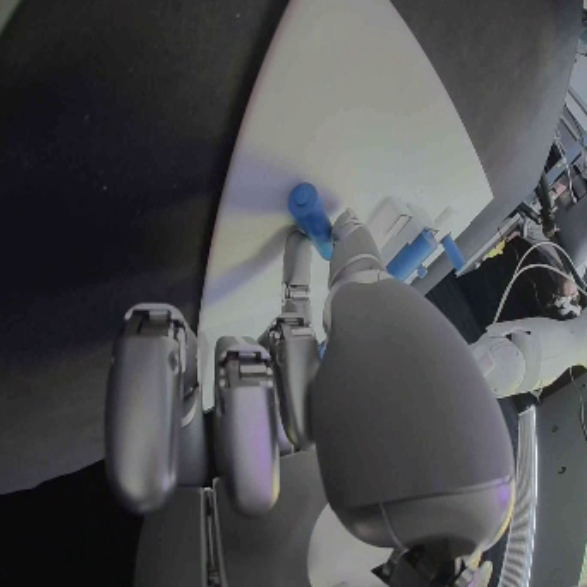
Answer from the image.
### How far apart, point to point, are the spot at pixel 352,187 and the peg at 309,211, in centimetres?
Approx. 3.6cm

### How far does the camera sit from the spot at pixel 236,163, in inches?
Approx. 3.2in

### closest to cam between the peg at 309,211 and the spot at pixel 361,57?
The spot at pixel 361,57

